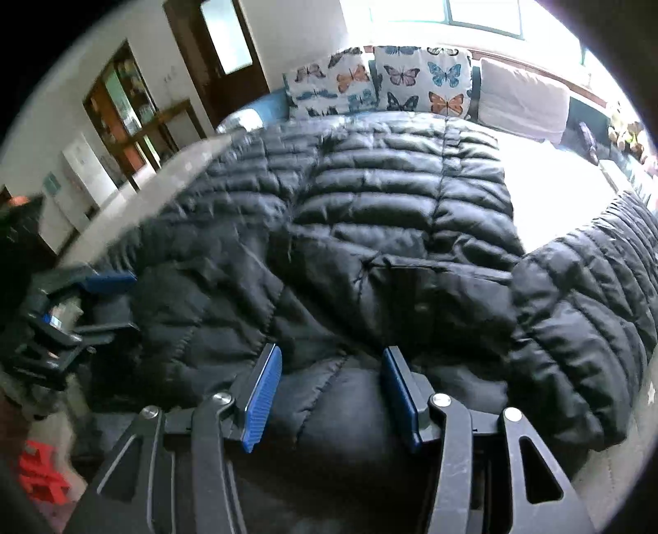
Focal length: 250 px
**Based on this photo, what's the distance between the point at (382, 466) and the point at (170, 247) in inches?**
roughly 10.1 inches

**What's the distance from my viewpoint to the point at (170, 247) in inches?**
roughly 8.8 inches

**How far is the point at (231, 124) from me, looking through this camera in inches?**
roughly 48.8 inches

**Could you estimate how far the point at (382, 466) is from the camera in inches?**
roughly 3.2 inches

